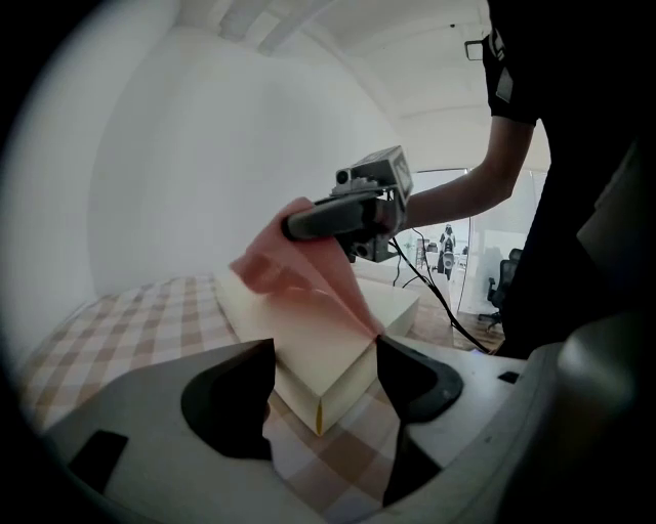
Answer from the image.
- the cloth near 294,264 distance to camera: 136 mm
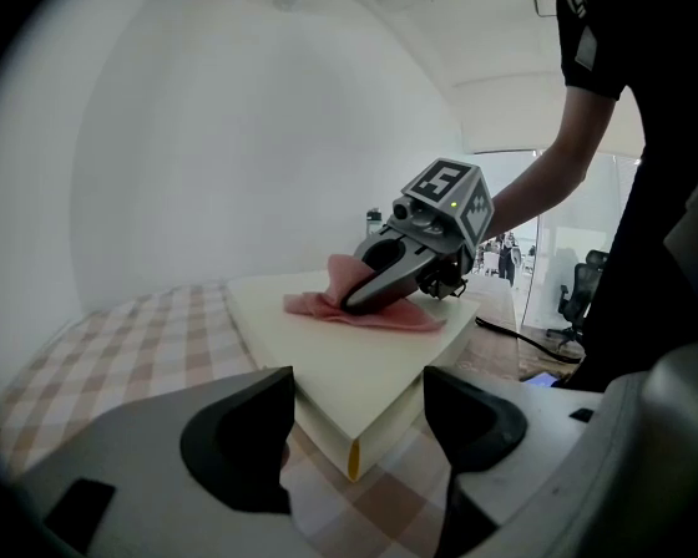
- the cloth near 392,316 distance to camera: 182 mm
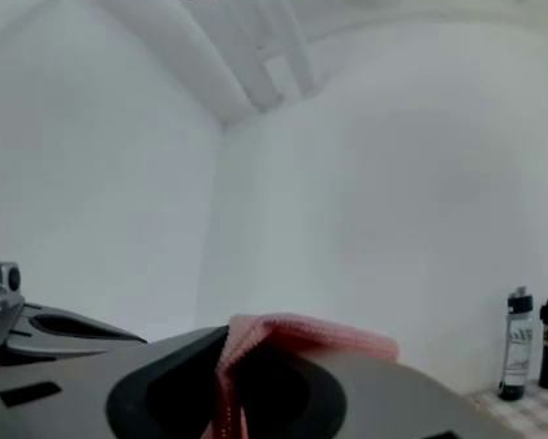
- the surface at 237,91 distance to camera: 834 mm
